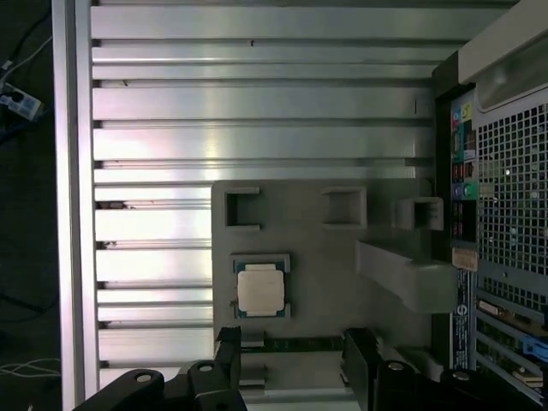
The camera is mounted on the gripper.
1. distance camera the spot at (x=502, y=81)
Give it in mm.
The spot at (x=502, y=81) sits about 258 mm away.
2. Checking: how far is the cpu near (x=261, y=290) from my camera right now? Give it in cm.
The camera is 31.5 cm from the cpu near (x=261, y=290).
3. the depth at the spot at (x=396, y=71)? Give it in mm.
I'd say 335 mm.
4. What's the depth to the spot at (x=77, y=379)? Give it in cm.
I'd estimate 33.2 cm.
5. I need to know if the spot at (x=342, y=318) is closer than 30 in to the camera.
yes
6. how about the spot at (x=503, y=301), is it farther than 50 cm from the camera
no
